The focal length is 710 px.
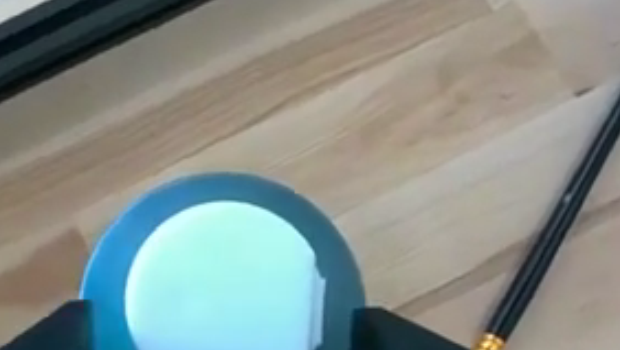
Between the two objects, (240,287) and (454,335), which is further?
(454,335)

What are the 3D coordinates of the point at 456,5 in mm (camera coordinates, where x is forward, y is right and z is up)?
(290, 53, 64)

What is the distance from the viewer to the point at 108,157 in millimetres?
259

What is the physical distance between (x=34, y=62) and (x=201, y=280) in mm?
180

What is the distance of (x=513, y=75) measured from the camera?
0.285 meters

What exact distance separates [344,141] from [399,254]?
45 mm

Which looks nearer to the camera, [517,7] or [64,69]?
[64,69]

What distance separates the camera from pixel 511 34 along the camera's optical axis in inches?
11.38

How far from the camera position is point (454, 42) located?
11.25 inches

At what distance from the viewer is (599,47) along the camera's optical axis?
0.292 metres

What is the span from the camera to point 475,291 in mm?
264

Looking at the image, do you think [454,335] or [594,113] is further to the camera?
[594,113]

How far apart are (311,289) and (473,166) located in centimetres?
18.4

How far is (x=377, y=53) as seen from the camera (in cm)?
28.1

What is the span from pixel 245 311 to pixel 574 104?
0.217 meters

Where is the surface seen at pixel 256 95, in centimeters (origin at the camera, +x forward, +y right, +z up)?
(27.2, -2.1, 3.0)

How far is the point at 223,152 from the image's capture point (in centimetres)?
26.5

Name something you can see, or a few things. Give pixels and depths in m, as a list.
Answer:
- single brush [568, 203]: 0.274 m
- white-capped bottle [223, 315]: 0.099 m
